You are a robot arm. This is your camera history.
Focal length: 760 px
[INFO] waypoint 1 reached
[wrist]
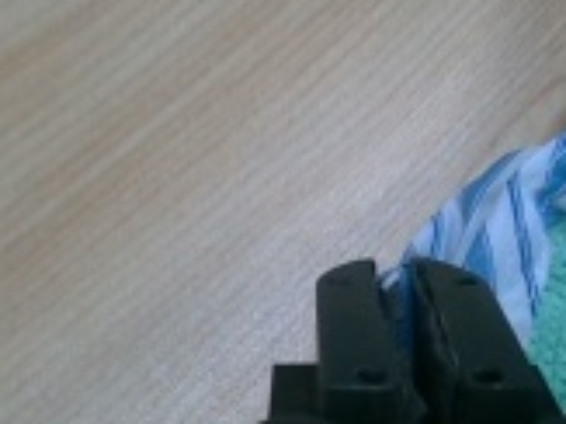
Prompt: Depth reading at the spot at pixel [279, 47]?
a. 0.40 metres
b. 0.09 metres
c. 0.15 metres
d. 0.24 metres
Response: c

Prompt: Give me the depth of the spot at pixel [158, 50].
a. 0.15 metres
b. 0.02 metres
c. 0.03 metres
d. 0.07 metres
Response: a

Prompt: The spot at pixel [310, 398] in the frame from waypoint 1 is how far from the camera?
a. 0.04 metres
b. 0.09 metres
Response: b

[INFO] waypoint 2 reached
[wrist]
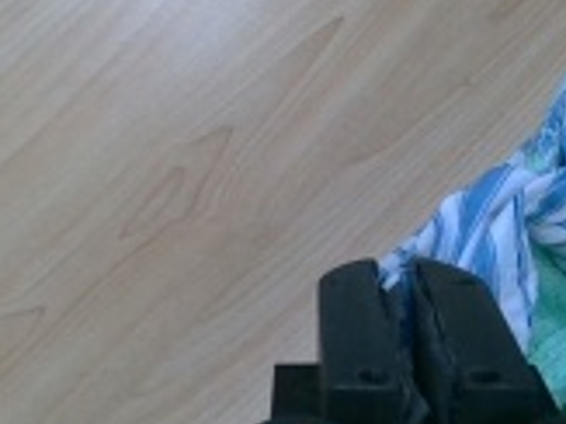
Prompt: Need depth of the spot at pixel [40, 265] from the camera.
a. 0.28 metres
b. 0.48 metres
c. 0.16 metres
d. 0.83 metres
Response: a

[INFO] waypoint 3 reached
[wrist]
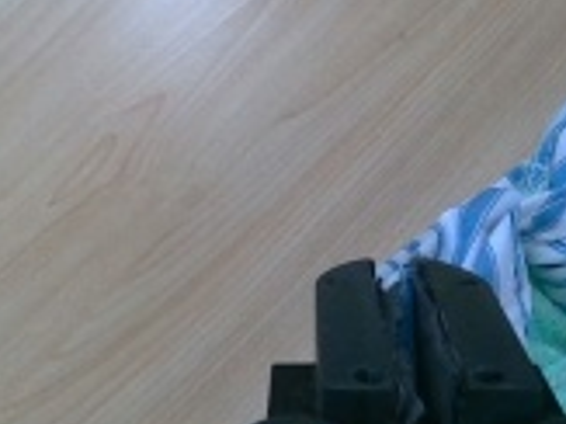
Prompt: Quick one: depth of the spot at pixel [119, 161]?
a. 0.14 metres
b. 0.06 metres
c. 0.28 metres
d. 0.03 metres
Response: c

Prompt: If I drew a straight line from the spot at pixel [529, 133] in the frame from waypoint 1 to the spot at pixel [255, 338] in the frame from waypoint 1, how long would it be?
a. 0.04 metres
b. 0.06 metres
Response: b

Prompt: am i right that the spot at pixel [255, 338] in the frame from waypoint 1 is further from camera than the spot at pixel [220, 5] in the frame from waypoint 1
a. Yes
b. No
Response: b

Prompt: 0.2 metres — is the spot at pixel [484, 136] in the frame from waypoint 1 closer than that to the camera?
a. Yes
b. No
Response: a

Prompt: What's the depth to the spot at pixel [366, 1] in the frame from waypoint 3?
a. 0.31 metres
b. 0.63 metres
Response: a

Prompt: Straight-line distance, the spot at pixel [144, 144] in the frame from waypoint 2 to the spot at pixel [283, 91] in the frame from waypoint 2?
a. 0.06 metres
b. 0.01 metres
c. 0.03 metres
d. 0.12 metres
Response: a

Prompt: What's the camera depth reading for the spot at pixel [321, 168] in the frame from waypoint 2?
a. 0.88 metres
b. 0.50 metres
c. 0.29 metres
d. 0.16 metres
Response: c

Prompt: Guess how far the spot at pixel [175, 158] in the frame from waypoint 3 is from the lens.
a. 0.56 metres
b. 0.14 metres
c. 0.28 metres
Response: c

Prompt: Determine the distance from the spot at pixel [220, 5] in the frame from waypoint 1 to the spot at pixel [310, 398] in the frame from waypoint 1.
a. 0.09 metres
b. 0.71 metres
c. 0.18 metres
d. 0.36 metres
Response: a

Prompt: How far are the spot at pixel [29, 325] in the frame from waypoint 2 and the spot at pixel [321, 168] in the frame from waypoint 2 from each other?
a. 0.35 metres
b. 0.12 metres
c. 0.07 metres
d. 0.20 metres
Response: b

